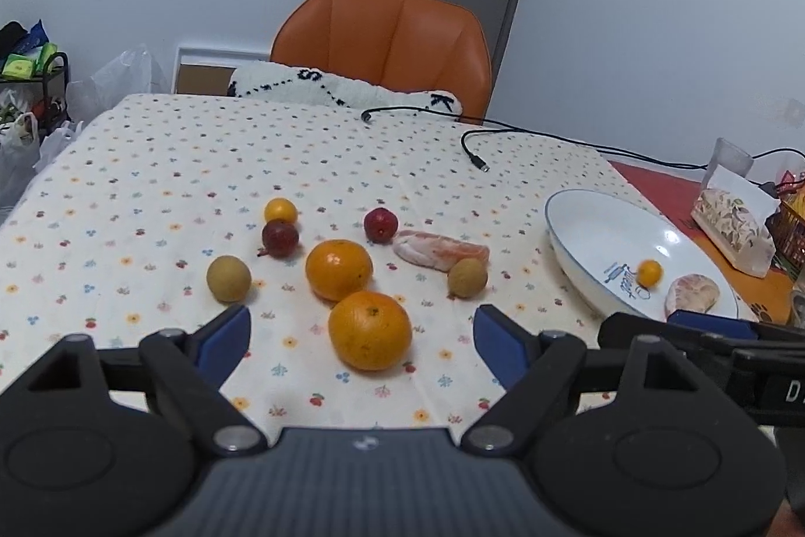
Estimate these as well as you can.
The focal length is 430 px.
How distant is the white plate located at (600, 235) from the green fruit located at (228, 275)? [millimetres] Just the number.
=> 340
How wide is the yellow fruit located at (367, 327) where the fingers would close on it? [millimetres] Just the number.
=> 42
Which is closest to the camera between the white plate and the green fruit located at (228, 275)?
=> green fruit
